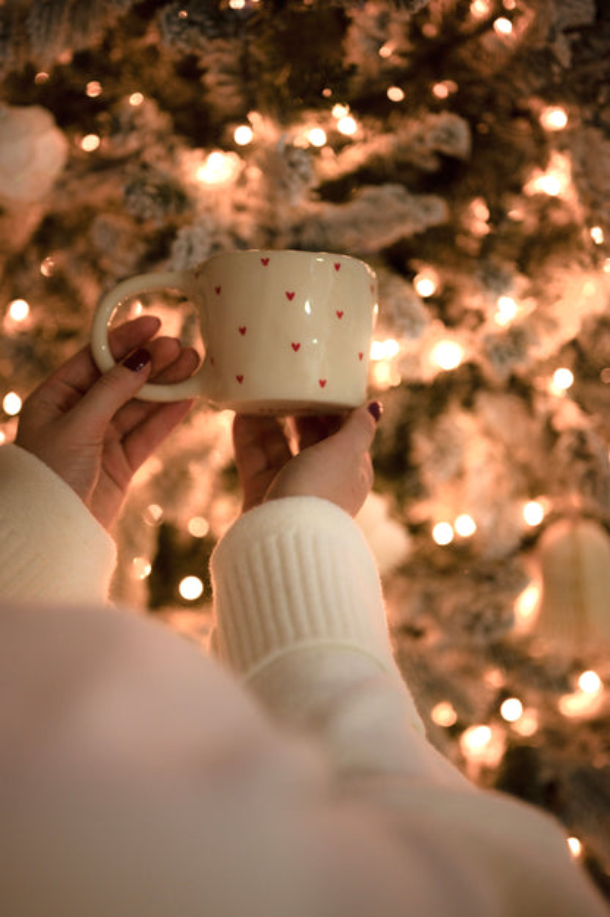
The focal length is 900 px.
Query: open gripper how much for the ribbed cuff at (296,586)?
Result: 69 millimeters.
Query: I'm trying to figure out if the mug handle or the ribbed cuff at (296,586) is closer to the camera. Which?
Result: The ribbed cuff.
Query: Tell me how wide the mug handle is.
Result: 55 millimeters.
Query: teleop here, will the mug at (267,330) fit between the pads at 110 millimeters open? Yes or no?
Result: Yes.
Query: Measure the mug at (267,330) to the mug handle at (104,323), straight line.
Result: 97 millimeters.
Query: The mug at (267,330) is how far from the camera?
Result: 418 millimeters.
